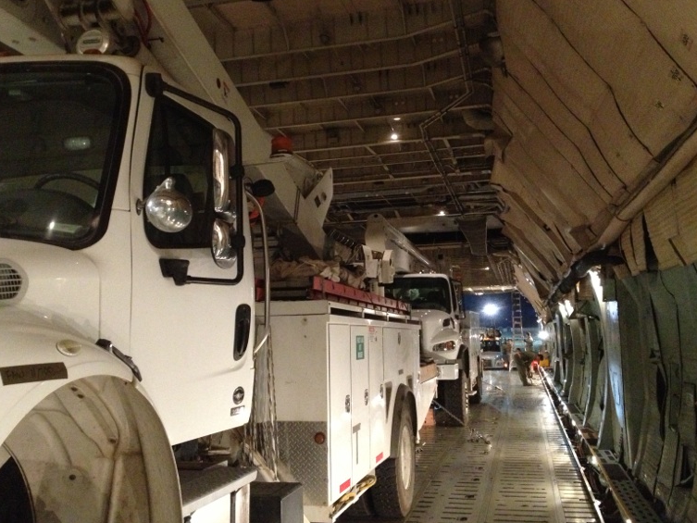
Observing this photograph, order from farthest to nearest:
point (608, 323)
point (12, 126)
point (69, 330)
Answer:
point (608, 323)
point (12, 126)
point (69, 330)

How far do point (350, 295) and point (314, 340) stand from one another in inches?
30.0

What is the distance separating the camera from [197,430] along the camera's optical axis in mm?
2671

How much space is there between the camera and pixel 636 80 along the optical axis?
133 inches

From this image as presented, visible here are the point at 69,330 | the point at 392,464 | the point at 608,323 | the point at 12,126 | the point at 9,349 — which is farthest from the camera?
the point at 608,323

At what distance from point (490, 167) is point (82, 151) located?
1037 cm

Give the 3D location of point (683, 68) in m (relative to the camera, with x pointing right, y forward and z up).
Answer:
(1.57, 2.90, 0.90)

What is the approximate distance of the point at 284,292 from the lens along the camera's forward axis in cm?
400

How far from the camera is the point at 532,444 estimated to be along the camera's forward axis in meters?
9.22

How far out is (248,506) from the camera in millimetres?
2826

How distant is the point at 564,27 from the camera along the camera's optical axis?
3.80 m

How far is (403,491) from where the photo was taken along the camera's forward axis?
18.9 feet

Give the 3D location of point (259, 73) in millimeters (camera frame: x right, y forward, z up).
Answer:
(-1134, 7879, 2398)

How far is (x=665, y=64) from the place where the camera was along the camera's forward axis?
301 cm

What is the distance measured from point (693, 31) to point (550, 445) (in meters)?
7.58

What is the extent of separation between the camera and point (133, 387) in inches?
80.6

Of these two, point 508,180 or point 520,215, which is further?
point 520,215

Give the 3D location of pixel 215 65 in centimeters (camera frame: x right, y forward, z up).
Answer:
(-80, 372, 118)

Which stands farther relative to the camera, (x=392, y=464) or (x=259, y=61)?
(x=259, y=61)

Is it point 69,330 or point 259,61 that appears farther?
point 259,61

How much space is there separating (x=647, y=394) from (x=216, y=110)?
4387mm

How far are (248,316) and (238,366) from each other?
250 mm

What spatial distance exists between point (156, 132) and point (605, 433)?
241 inches
